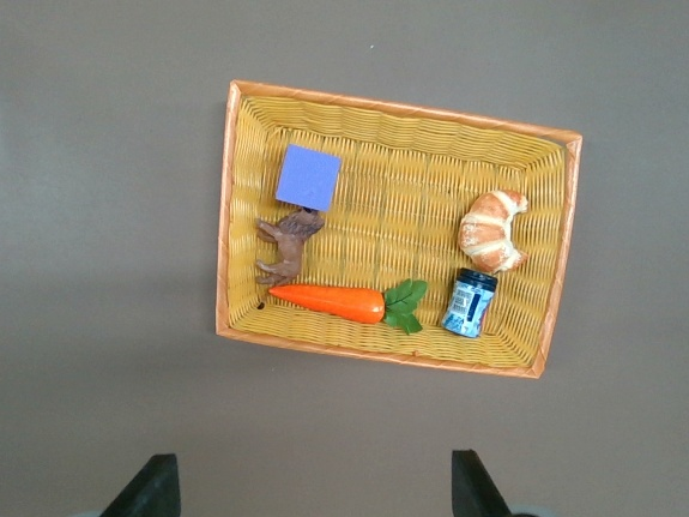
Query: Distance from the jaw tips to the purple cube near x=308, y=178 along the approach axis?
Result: Around 359 millimetres.
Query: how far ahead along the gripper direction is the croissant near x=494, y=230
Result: Around 385 millimetres.
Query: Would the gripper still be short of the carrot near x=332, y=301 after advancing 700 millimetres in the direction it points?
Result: No.
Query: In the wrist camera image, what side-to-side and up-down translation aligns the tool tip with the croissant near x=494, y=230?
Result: Right: 185 millimetres and up: 84 millimetres.
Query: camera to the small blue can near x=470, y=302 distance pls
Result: Around 551 millimetres.
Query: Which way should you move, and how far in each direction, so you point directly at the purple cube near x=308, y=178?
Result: Left: 28 millimetres and up: 140 millimetres.
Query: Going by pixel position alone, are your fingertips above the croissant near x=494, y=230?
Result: No.
